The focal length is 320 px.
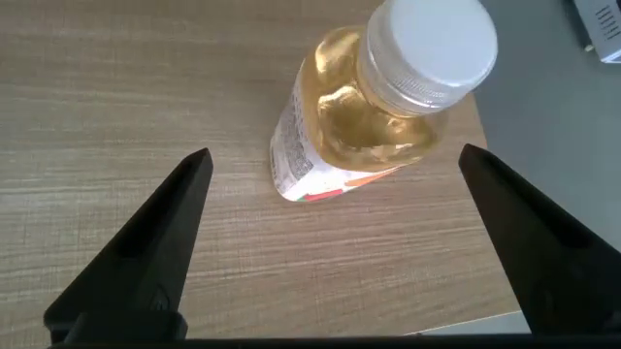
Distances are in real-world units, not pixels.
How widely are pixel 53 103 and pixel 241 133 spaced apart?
13.8cm

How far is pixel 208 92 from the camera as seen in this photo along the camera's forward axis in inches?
10.33

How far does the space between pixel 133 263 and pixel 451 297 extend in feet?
0.870

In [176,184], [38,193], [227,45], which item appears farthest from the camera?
[227,45]

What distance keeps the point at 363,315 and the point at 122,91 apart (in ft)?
0.841

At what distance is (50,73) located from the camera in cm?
23.8

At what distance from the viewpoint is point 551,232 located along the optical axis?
0.251 ft

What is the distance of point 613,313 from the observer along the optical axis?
0.061m

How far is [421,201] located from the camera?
28.3cm

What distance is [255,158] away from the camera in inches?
10.11

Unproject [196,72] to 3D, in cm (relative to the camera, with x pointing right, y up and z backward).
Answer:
(-9.5, 8.3, -26.5)

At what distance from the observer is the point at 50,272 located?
0.204 meters

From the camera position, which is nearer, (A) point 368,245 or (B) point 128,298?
(B) point 128,298

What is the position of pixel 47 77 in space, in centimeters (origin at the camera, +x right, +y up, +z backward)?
(-19.8, 7.1, -23.6)

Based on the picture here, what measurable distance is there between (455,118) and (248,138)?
0.679 ft

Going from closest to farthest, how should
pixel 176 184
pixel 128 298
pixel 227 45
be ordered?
pixel 128 298 → pixel 176 184 → pixel 227 45

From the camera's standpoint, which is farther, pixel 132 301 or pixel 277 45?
pixel 277 45

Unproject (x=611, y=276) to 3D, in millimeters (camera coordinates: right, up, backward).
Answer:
(63, -22, -65)

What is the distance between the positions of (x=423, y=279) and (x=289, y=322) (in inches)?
4.58

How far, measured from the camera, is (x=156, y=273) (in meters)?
0.073

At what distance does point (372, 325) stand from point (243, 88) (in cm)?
21.9

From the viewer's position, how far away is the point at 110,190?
225 millimetres

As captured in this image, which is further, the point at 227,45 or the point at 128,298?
the point at 227,45
